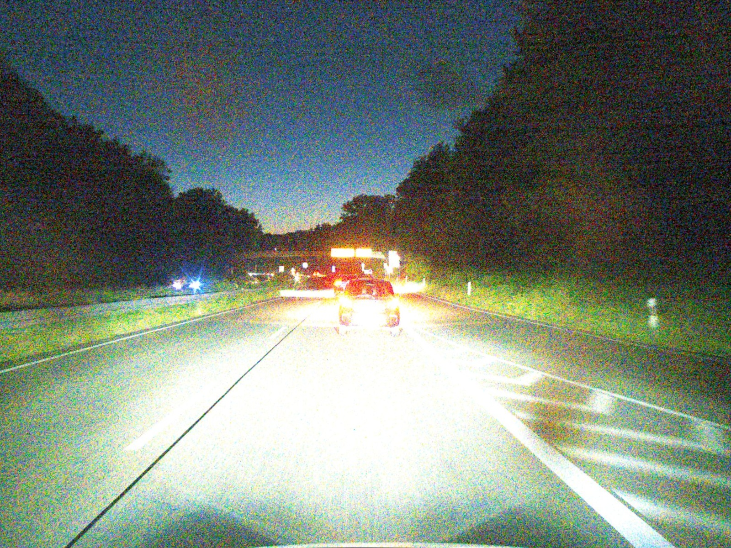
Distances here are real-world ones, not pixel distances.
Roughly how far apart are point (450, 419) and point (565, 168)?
72.3ft

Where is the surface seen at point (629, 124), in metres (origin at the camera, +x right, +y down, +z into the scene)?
(8.39, -4.52, 23.47)

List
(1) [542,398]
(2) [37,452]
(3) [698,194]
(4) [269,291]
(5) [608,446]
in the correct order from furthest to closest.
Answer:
(4) [269,291]
(3) [698,194]
(1) [542,398]
(5) [608,446]
(2) [37,452]

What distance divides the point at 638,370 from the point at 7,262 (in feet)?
175

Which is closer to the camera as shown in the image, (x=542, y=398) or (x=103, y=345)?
(x=542, y=398)

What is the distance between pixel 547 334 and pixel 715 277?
5.56 meters

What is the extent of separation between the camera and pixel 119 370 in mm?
11896

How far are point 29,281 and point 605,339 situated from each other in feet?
158

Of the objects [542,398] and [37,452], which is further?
[542,398]

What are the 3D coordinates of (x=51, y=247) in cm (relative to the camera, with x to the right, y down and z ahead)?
(-2629, -211, 6149)

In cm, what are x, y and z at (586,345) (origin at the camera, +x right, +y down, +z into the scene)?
(527, 163, 1762)

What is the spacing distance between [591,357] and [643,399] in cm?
514

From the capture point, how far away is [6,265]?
5507 cm

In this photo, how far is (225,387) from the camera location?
10072 millimetres

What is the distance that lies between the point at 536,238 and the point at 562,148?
14767 millimetres

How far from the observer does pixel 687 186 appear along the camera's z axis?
2166cm

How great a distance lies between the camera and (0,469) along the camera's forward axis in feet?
18.9

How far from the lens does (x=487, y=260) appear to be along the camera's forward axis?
52742 mm

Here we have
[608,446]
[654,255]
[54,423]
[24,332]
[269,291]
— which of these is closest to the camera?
[608,446]

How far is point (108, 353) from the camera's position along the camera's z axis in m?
14.5

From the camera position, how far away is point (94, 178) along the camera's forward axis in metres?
69.5

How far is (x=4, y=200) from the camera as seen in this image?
186 ft

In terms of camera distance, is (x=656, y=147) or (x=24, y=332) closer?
(x=24, y=332)
